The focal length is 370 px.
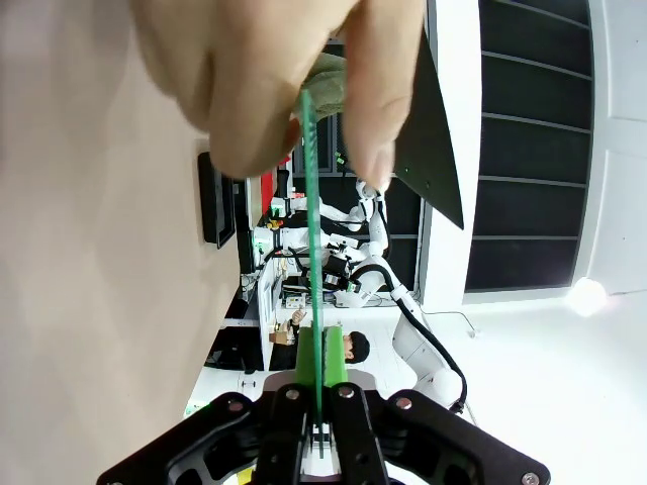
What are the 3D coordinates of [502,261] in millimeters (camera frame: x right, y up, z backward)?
(2756, -200, -5156)

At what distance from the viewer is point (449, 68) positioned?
12.877 feet

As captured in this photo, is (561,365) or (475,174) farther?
(475,174)

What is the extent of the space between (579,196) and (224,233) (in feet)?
19.550

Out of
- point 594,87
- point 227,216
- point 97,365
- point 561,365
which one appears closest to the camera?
point 97,365

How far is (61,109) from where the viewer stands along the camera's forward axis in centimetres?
22.8

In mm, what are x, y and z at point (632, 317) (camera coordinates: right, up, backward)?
(4576, -1030, -3954)

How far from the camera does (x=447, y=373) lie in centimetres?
86.0

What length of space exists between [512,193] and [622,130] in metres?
2.026

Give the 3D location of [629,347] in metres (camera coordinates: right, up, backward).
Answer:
(4.277, -1.382, -3.685)

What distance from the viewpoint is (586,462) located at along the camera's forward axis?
2.353m

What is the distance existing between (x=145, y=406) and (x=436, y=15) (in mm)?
4740

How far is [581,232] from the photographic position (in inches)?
197.78

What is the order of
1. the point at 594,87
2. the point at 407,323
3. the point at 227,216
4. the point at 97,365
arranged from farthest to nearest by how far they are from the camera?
the point at 594,87, the point at 407,323, the point at 227,216, the point at 97,365

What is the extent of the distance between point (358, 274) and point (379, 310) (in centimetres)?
443.1

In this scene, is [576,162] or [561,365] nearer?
[561,365]

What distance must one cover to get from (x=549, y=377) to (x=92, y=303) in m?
4.591

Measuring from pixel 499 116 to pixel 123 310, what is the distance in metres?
5.074

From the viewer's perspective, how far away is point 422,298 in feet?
16.774

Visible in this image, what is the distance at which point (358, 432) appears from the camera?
3.80 inches

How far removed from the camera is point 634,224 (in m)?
3.767

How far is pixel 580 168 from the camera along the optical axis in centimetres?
461.4

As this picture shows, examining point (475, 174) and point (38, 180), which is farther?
point (475, 174)
